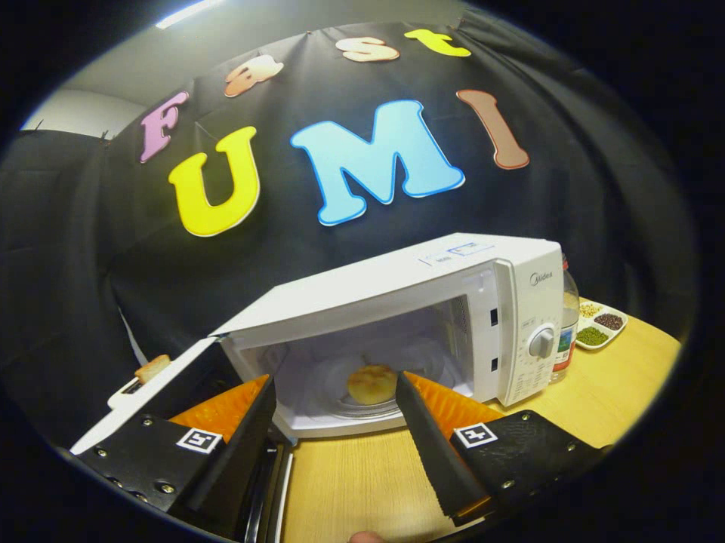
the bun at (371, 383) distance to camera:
29.5 centimetres
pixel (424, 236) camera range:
52.9 centimetres
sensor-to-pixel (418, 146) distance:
49.2 centimetres
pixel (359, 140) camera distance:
49.8 centimetres
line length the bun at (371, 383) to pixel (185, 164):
80.2 centimetres
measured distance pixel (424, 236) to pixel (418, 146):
24.2 centimetres
